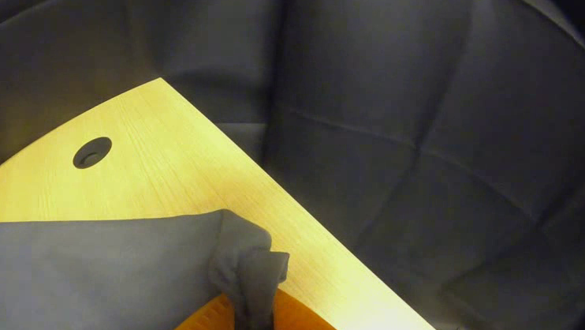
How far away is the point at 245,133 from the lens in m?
0.533

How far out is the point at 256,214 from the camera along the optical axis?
0.678ft

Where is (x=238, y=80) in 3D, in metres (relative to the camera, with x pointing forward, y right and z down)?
(0.443, -0.095, -0.180)

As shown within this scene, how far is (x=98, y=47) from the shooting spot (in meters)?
0.230

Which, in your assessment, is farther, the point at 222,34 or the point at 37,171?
the point at 222,34

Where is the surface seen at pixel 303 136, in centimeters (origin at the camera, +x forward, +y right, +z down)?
(49.8, 2.4, -6.4)

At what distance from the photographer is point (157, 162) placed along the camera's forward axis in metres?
0.237

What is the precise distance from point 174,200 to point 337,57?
1.097 ft

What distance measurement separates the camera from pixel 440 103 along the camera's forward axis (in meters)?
0.338

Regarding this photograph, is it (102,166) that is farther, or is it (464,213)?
(464,213)

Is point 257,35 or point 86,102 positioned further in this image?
point 257,35

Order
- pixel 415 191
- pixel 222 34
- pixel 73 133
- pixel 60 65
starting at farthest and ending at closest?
pixel 415 191
pixel 222 34
pixel 73 133
pixel 60 65

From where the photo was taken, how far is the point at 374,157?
1.501 ft

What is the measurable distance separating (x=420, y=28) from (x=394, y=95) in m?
0.135

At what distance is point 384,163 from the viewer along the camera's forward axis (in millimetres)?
454

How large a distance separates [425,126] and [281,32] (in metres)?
0.298

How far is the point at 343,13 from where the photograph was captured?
31.0cm

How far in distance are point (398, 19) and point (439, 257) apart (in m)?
0.552

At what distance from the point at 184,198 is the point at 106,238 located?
8.1 cm

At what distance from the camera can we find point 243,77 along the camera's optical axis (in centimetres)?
44.1

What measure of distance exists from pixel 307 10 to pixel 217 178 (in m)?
0.326

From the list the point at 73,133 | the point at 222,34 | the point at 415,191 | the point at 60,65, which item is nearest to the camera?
the point at 60,65

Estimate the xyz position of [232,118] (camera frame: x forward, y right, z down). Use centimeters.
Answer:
(50.5, -12.0, -11.2)
